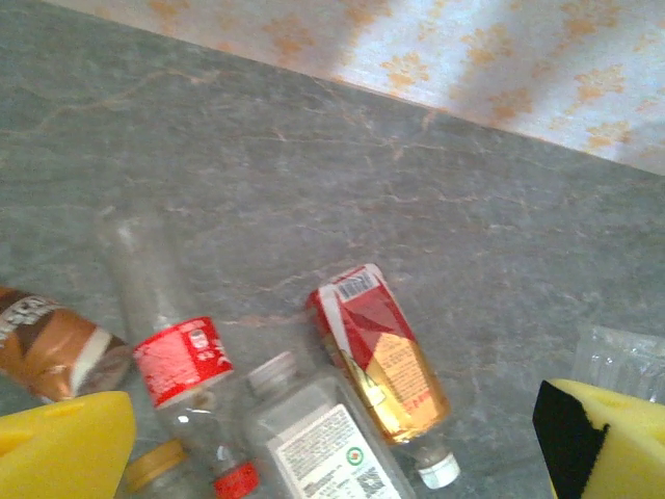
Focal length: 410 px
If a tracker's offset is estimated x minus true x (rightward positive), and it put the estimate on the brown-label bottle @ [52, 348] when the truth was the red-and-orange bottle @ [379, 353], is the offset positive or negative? negative
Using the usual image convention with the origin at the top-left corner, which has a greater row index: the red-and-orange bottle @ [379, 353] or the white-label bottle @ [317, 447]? the white-label bottle
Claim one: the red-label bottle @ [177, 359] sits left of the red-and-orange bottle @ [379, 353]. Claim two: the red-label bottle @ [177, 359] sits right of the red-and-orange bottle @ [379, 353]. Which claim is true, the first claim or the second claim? the first claim
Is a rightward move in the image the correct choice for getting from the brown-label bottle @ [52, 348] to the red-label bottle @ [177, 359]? yes
